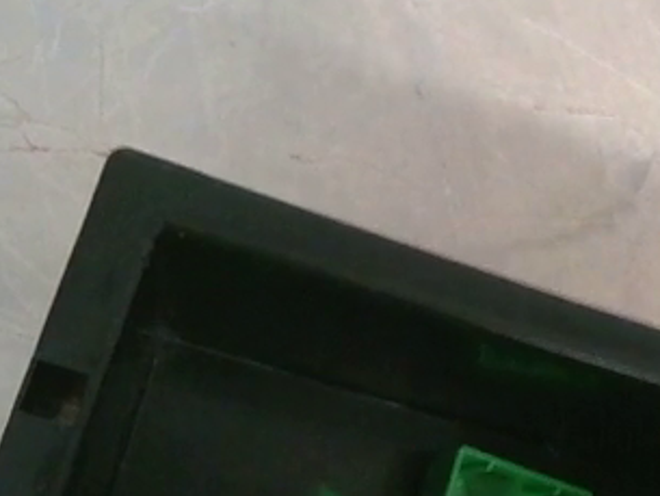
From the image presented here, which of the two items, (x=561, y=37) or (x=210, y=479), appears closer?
(x=210, y=479)

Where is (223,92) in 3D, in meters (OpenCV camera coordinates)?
(-0.025, -0.037, 0.210)

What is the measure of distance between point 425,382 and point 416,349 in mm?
27

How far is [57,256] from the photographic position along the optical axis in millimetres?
192

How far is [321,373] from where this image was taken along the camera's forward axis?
18.6 cm

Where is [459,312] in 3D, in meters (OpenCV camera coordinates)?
(0.019, 0.010, 0.124)

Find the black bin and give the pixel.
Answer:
(433, 269)

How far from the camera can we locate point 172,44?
0.691 feet

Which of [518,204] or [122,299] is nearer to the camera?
[122,299]

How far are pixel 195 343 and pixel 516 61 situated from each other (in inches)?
4.46

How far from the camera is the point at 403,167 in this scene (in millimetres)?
214

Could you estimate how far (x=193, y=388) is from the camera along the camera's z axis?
18.7 centimetres

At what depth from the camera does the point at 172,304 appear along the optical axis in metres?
0.16

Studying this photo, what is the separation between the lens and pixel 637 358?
127 millimetres

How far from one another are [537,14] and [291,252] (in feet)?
0.47

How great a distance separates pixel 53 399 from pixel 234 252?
1.24 inches

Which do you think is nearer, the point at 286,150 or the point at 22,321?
the point at 22,321

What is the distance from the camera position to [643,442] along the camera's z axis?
158mm
